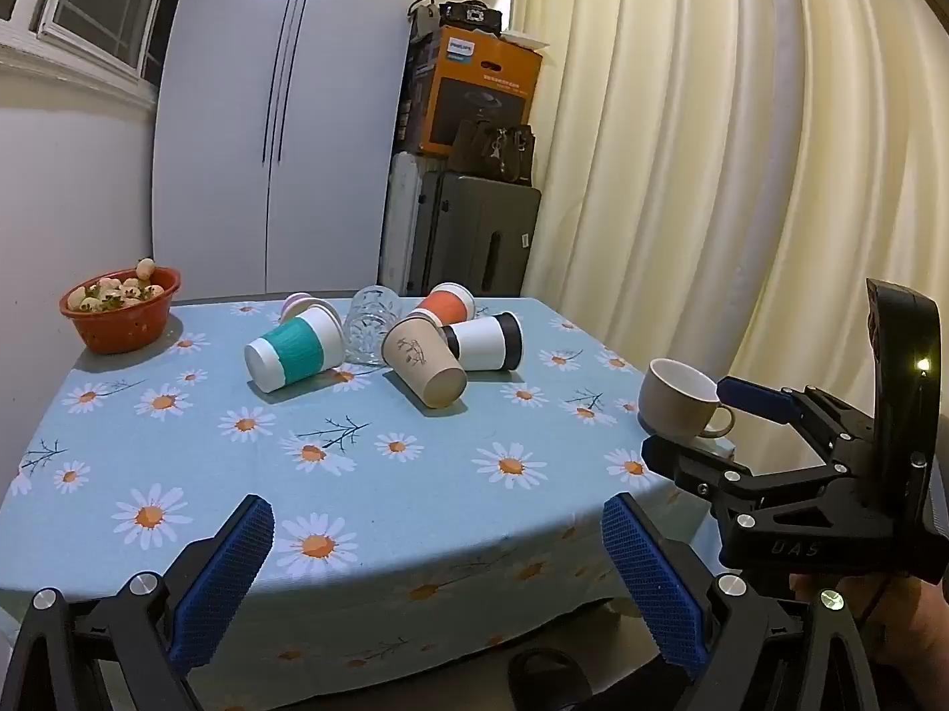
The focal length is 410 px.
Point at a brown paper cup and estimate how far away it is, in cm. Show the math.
Position in the image: (425, 366)
Endpoints: (394, 326), (458, 397)
Apparent size = √((458 − 394)² + (397 − 326)²) = 96 px
True size ≈ 10.3 cm
Depth = focal length × true size / apparent size = 410 × 10.3 / 96 = 44.0 cm
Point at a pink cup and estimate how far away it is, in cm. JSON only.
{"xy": [297, 303], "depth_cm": 43.8}
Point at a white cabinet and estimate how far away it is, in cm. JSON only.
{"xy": [277, 125], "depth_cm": 129.4}
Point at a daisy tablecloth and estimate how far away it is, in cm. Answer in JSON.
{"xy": [305, 458], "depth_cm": 33.0}
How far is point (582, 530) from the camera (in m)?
0.33
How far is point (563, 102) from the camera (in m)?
1.15
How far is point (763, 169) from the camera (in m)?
0.61
